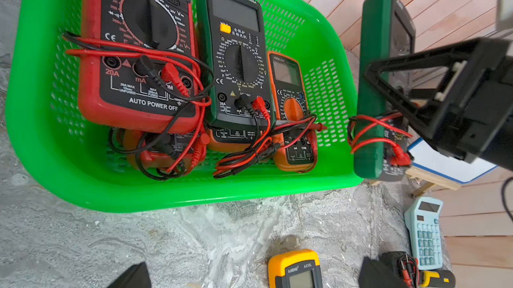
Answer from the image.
Find the displacement vector from the gripper fingertips to the green meter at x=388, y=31, in millimetres, with components along the camera axes, x right, y down, z forward. Answer: [121, -146, 108]
